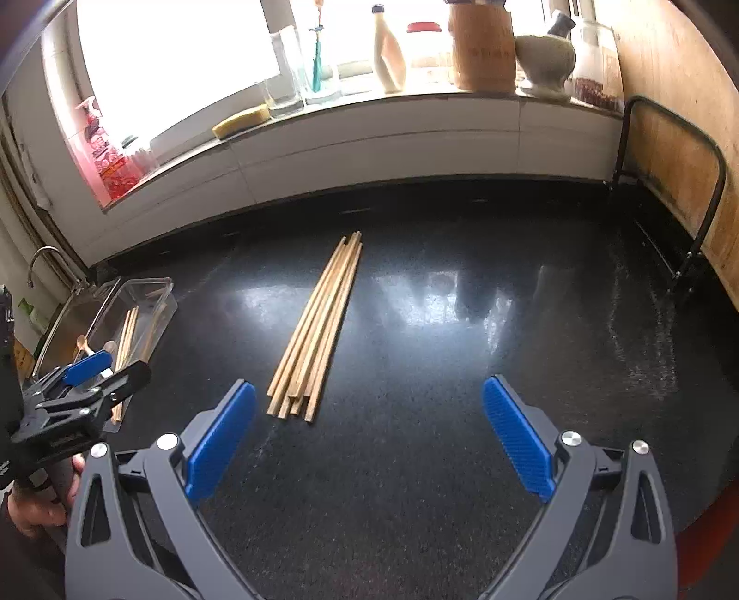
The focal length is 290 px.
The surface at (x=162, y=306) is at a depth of 34 cm.
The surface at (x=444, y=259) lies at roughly 34 cm from the camera.
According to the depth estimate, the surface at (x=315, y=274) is 36 cm from the camera.
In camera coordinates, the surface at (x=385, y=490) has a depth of 19 cm.
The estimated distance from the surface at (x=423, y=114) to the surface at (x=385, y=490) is 44 cm.
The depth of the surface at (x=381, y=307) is 31 cm.
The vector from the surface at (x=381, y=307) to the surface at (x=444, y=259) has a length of 10 cm.
